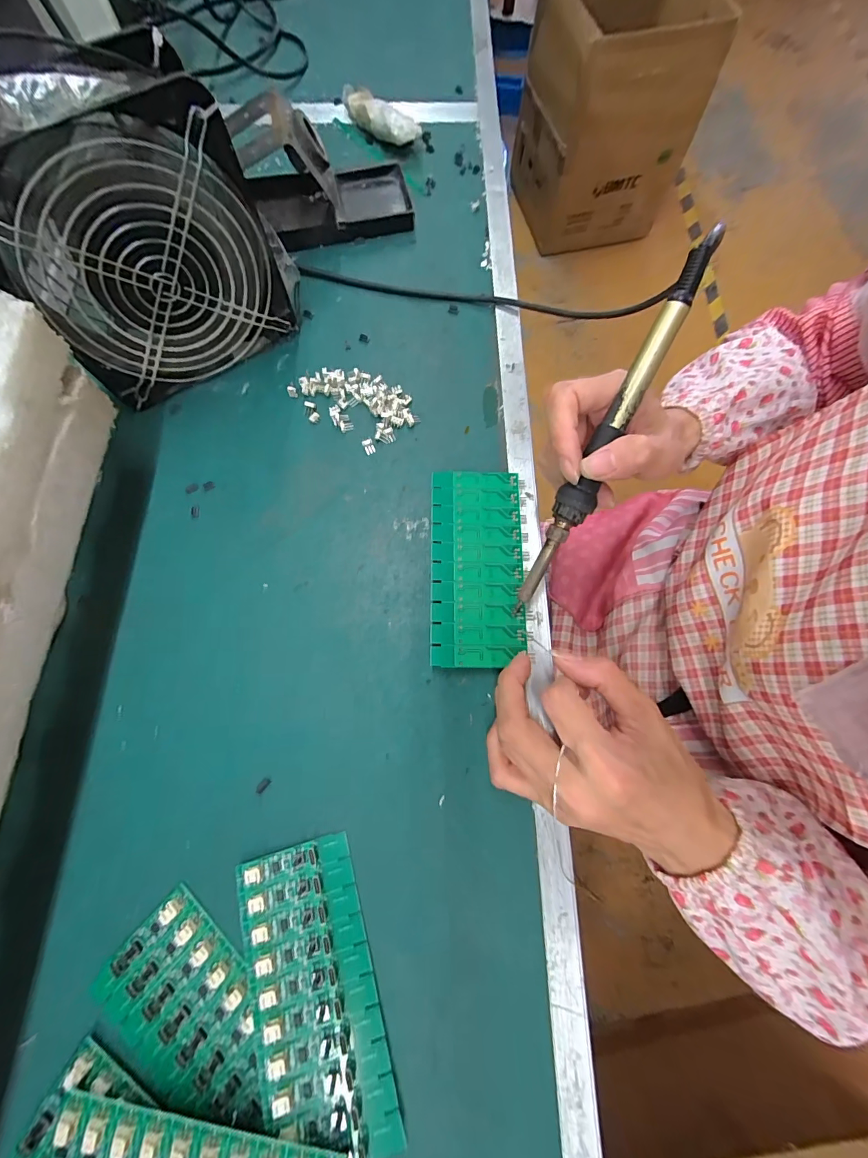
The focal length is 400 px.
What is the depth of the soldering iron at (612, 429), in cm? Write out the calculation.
Edge pixels: (713, 227), (520, 610)
Real size parallel to the image plane ≈ 23.8 cm
Size in pixels = √((713 − 520)² + (610 − 227)²) = 429 px
Depth = focal length × real size ÷ size in pixels = 400 × 23.8 ÷ 429 = 22.2 cm
